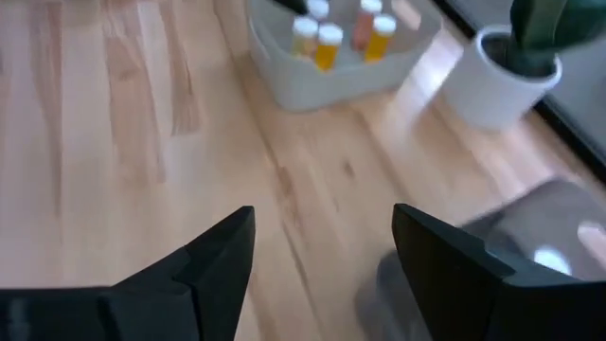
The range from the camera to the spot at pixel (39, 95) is 31.7 centimeters.
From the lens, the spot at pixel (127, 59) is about 35.8 centimeters away.
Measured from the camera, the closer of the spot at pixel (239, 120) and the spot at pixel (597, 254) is the spot at pixel (597, 254).
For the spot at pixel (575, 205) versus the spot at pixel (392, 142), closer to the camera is the spot at pixel (575, 205).
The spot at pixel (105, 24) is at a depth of 38.5 centimeters.
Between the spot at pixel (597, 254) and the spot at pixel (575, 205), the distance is 4.2 centimeters.
